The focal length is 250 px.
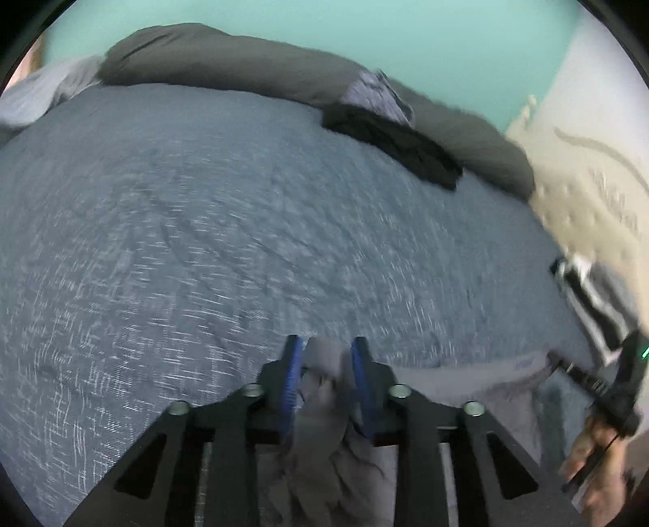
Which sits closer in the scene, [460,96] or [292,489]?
[292,489]

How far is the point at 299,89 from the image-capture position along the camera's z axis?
0.558m

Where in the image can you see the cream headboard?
(600,195)

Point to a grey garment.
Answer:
[467, 389]

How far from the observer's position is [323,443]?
0.423 feet

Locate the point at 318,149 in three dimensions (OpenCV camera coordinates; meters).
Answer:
(-0.015, -0.236, 0.422)

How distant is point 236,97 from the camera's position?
19.33 inches

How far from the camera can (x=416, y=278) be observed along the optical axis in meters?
0.284

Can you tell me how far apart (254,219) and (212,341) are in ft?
0.449

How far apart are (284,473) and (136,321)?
143 mm

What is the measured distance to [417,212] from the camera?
0.404 meters

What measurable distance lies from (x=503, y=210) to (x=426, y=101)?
48.6 cm

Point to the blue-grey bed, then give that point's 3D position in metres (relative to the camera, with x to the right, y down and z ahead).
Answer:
[202, 223], at (-0.118, -0.051, 0.215)

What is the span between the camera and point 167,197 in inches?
8.58

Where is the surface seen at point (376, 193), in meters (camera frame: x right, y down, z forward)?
(0.081, -0.138, 0.389)

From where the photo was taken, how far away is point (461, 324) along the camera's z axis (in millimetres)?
266

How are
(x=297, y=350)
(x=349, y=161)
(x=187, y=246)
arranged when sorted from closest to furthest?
(x=297, y=350), (x=187, y=246), (x=349, y=161)

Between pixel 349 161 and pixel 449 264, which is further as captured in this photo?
pixel 349 161

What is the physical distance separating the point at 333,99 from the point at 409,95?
31.7 cm

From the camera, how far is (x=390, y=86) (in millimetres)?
601
